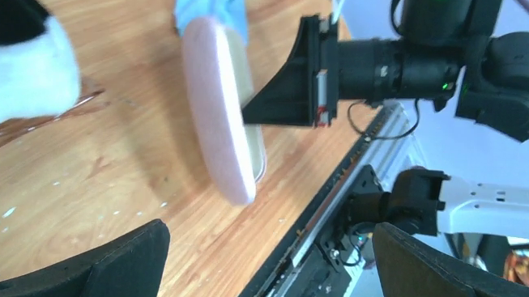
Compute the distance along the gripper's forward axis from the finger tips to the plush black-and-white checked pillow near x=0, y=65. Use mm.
84
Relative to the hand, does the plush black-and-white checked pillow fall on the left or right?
left
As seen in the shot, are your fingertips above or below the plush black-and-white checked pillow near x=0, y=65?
below
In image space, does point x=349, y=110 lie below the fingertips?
no
